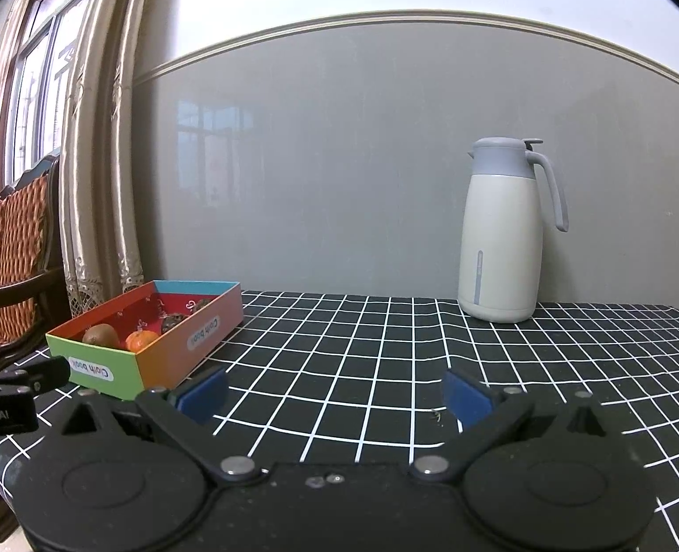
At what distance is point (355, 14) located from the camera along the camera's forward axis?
0.487 metres

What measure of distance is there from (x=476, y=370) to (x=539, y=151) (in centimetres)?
42.0

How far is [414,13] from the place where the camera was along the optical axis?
0.466 metres

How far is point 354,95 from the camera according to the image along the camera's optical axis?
0.534m

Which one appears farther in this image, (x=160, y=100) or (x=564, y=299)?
(x=160, y=100)

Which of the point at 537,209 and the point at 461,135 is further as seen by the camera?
the point at 461,135

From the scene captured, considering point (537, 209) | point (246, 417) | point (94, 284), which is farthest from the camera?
point (94, 284)

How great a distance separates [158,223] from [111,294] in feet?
0.672

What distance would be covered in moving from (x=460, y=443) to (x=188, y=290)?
0.483 meters

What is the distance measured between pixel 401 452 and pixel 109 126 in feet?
2.769

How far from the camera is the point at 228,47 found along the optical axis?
556mm

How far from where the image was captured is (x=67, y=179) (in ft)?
1.763

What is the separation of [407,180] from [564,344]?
1.199 ft

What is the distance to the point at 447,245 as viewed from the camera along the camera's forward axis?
555 mm

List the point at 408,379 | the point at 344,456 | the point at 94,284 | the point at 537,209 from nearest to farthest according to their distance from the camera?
the point at 344,456, the point at 408,379, the point at 537,209, the point at 94,284

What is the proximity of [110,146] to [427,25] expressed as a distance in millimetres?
724

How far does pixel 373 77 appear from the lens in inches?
20.37

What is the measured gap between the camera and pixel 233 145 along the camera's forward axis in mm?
605

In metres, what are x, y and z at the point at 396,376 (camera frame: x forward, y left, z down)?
(0.317, -0.057, 0.100)

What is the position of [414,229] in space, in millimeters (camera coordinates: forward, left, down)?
(563, -130, -82)

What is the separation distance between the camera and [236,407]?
0.867 ft

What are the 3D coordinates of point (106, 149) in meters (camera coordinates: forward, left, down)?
(0.589, 0.545, -0.307)

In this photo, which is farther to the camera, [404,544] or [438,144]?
[438,144]
